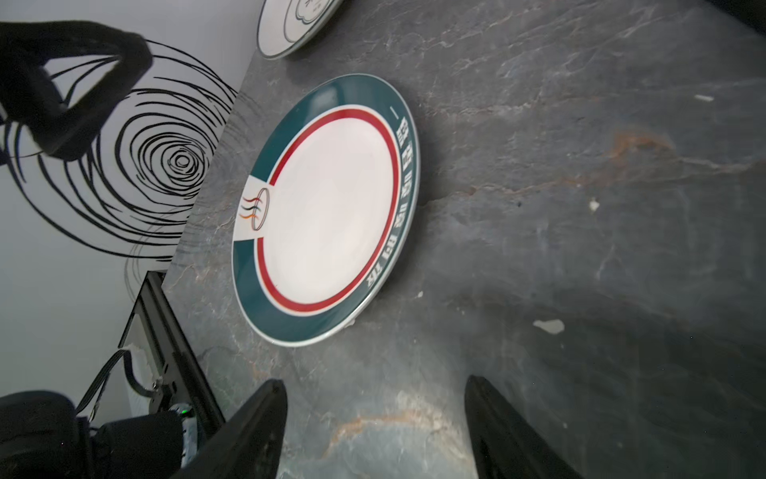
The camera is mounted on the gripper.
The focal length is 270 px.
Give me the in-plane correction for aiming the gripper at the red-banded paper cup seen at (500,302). I'd need a view that shows the red-banded paper cup, and this one doesn't.
The teal-rimmed plate seen at (327,208) — depth? 218 millimeters
